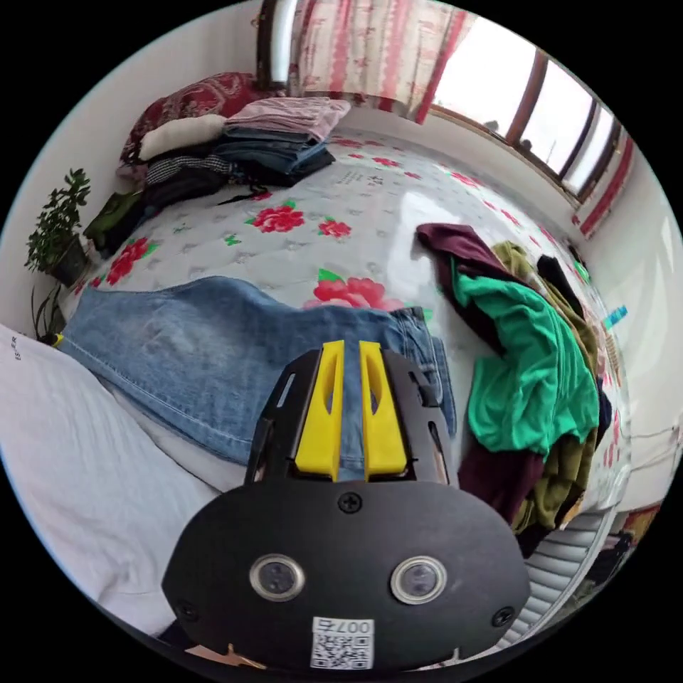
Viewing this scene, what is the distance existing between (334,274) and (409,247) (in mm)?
297

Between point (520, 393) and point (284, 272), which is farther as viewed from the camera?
point (284, 272)

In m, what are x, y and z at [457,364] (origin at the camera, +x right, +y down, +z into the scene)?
(0.287, 0.038, 0.452)

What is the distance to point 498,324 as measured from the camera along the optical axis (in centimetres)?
42.3

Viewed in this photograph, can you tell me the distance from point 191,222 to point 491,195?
6.999 feet

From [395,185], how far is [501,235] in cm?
64.6

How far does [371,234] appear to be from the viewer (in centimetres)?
61.5

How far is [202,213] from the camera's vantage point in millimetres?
619

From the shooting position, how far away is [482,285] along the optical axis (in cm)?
41.8

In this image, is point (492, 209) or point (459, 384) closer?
point (459, 384)

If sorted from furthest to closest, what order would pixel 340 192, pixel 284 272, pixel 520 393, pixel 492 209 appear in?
1. pixel 492 209
2. pixel 340 192
3. pixel 284 272
4. pixel 520 393

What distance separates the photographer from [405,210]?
716 millimetres

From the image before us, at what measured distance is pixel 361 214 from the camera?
2.170ft

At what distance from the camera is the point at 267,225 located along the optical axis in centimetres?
59.6

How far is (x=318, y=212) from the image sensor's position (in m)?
0.646

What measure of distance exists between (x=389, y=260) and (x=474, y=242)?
13.19 inches

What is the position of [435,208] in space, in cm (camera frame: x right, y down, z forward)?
(45.2, -69.0, 77.2)

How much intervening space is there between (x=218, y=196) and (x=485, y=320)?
121.7 centimetres

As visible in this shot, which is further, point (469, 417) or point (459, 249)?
point (459, 249)

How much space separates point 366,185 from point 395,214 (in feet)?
0.967

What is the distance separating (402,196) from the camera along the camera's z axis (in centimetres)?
77.7

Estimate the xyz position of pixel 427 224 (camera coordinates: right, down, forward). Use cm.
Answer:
(30.1, -44.4, 59.3)

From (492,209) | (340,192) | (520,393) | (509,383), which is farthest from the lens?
(492,209)
